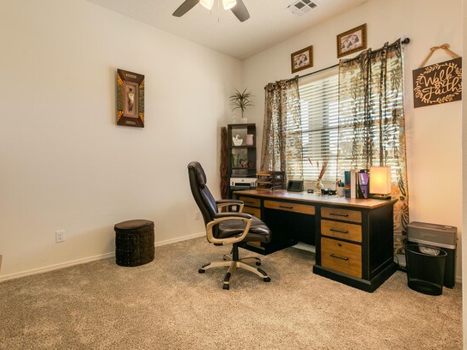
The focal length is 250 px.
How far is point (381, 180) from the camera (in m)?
2.39
